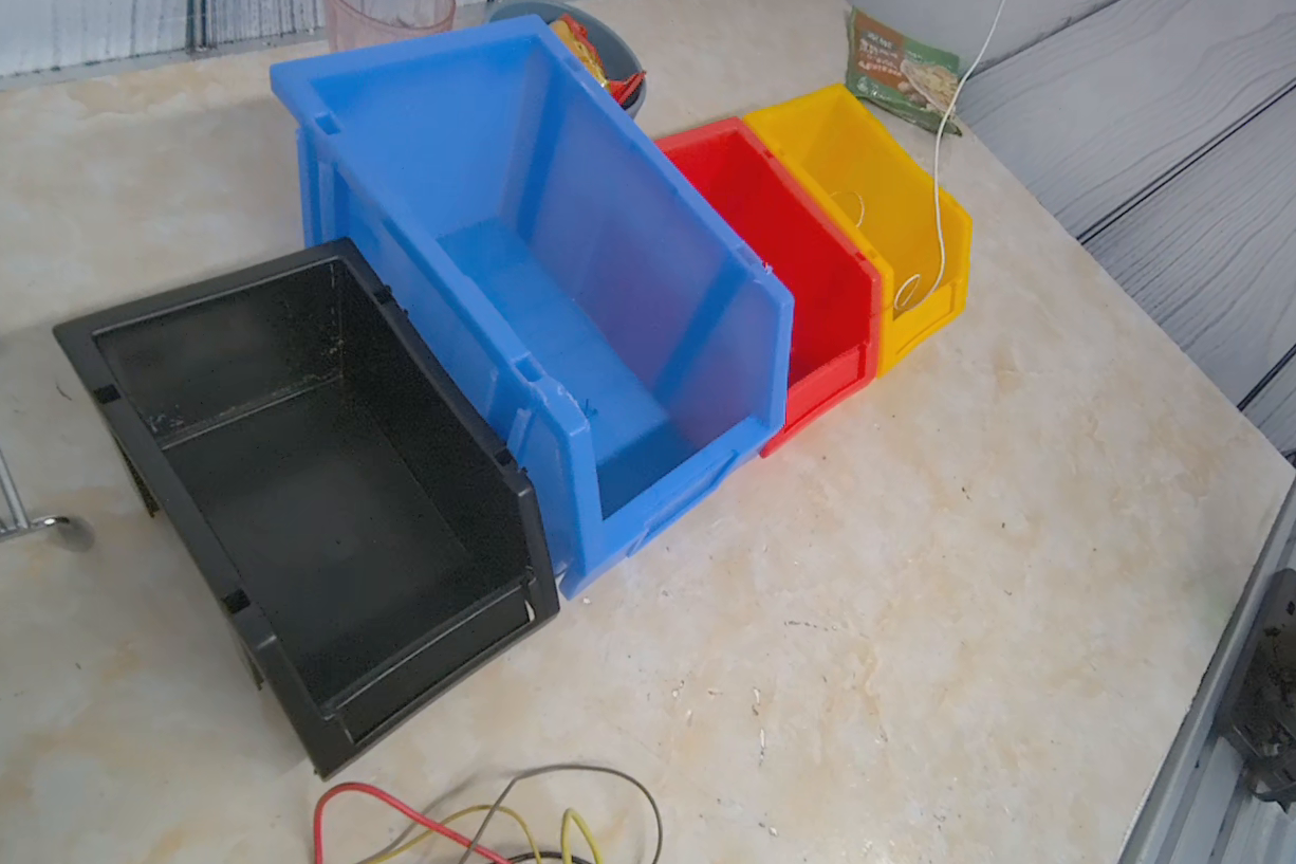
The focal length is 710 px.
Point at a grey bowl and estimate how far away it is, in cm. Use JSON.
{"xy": [616, 53], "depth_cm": 49.9}
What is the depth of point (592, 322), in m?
0.427
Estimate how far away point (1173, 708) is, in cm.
47.6
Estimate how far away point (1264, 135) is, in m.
0.632
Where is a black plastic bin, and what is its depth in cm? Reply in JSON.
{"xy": [341, 494], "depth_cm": 33.9}
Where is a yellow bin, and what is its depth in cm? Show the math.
Position in the image: (820, 132)
Edge pixels: (816, 91), (941, 327)
Apparent span = √((941 − 816)² + (327 − 91)²) = 267 px
Actual span ≈ 18.0 cm
Depth = focal length × actual span ÷ apparent span = 710 × 18.0 ÷ 267 = 47.9 cm
